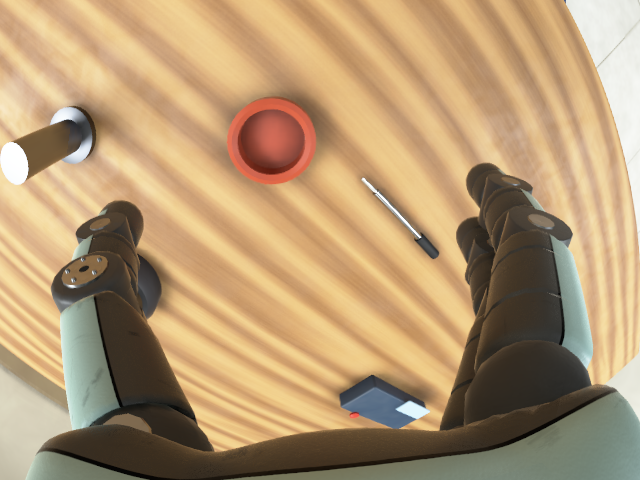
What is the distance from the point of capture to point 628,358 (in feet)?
2.093

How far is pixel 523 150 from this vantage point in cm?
30.7

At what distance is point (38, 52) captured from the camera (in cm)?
20.8

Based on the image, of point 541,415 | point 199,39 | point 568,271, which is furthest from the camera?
point 199,39

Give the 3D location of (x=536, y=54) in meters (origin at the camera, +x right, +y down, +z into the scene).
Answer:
(0.226, -0.193, 0.253)

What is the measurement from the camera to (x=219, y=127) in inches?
10.91

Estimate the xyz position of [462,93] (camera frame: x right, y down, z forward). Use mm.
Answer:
(137, -141, 275)

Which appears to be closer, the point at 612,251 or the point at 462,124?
the point at 462,124

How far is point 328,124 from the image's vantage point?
285 mm

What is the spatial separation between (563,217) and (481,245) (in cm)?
33.8

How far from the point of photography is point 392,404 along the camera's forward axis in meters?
0.476

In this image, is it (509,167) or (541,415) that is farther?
(509,167)

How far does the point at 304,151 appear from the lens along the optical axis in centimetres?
27.4

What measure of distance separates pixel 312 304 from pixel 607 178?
44.6cm

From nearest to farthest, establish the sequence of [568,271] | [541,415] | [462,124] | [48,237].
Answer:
[541,415] → [568,271] → [462,124] → [48,237]

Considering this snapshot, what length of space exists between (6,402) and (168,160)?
2.502 meters

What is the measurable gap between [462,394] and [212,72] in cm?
28.9

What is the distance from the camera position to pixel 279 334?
411 millimetres

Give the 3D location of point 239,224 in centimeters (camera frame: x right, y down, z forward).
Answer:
(-8.2, -1.6, 32.8)

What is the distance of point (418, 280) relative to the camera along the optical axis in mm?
384

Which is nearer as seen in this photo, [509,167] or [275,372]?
[509,167]

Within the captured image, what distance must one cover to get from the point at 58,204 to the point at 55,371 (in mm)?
380

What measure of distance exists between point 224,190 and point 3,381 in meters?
2.561
